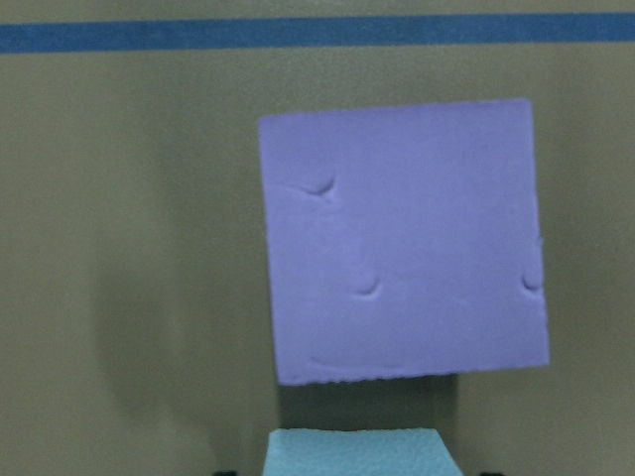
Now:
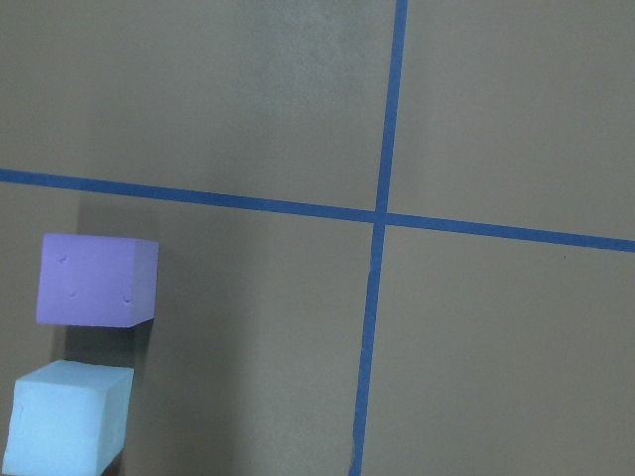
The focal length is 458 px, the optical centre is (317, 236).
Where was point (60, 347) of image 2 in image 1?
[267, 404]
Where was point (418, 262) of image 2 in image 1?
out of view
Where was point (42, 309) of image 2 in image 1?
[289, 345]
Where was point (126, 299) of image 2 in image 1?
[529, 286]
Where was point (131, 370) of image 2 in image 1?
[434, 437]
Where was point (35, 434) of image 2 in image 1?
out of view
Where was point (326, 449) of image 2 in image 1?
out of view
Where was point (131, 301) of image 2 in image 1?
[538, 290]
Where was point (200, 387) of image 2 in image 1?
[581, 453]
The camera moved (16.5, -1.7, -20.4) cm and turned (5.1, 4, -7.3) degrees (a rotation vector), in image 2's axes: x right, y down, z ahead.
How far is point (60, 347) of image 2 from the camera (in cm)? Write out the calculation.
In image 1: (267, 404)
Lens distortion: small
Corrected for the turn = (267, 404) rotated by (-5.1, -4, 7.3) degrees = (207, 444)
Shift in x = 207 - 60 = 147 px
Pixels from centre = 207 - 317 = -110 px
Depth = (focal length · move right - pixels from centre · move ahead) / shift = (458 · 16.5 - (-110) · (-20.4)) / 147 = (7557 - 2244) / 147 = 5313 / 147 = 36.1 cm
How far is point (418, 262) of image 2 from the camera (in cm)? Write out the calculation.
In image 1: out of view, so can't triangulate
Depth by eye ≈ 38.6 cm
